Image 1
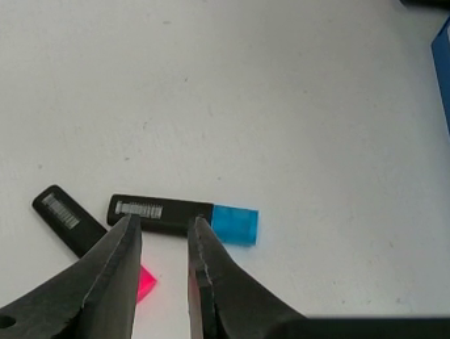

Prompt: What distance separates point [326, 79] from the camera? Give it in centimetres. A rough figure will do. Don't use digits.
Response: forty-five centimetres

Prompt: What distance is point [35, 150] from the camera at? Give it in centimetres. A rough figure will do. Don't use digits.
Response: thirty-nine centimetres

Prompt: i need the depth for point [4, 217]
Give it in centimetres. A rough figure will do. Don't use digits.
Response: thirty-six centimetres

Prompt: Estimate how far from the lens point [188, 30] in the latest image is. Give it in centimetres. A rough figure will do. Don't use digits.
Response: forty-six centimetres

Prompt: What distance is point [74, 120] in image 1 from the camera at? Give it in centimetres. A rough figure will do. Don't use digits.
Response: forty centimetres

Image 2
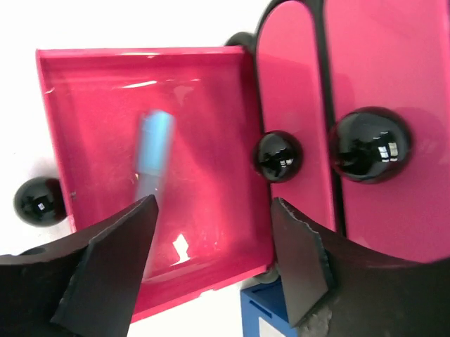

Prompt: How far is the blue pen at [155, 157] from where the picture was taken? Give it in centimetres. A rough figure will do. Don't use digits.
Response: twenty centimetres

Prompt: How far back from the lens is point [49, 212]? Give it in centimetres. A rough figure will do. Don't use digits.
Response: fifteen centimetres

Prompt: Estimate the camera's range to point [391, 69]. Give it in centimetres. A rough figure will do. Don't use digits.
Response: eleven centimetres

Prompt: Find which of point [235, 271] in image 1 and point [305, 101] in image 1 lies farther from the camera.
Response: point [305, 101] in image 1

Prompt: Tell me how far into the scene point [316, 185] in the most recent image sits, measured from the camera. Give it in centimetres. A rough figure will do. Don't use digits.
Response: fifteen centimetres

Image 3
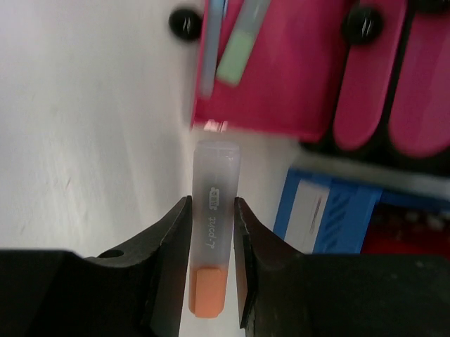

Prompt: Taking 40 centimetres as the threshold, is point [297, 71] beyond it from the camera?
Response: no

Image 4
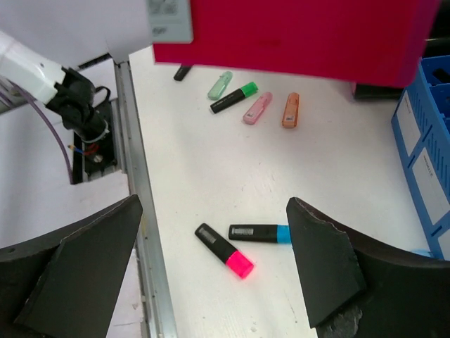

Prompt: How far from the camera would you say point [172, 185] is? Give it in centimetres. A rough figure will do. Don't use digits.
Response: fifty centimetres

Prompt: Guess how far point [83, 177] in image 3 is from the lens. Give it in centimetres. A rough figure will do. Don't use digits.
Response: twenty-five centimetres

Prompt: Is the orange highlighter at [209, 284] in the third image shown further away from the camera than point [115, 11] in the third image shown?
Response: no

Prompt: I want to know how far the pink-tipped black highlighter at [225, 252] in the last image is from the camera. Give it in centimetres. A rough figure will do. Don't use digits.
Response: forty centimetres

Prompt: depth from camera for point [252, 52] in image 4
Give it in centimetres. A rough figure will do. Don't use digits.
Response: twenty-five centimetres

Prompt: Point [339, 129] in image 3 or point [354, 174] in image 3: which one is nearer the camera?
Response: point [339, 129] in image 3

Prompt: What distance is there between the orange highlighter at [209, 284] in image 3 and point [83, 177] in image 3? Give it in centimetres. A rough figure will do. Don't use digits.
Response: seventeen centimetres

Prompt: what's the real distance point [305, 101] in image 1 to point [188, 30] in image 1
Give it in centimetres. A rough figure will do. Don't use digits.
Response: twelve centimetres

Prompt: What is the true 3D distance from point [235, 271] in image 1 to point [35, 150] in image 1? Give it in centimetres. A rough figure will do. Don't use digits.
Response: thirty-two centimetres

